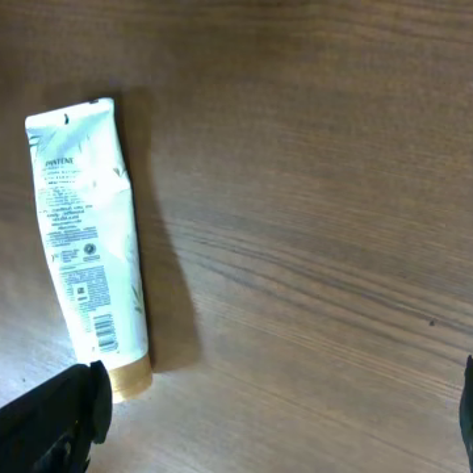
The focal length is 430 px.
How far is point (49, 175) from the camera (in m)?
0.304
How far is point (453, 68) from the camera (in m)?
0.223
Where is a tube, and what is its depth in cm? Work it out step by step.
Position in the image: (83, 184)
Edge pixels: (47, 258), (137, 246)
Span in the image = sqrt((137 - 47)^2 + (258 - 246)^2) = 91 px
True span: about 6.4 cm
Depth = focal length * true span / span in the image = 430 * 6.4 / 91 = 30.2 cm
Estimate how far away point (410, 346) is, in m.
0.254
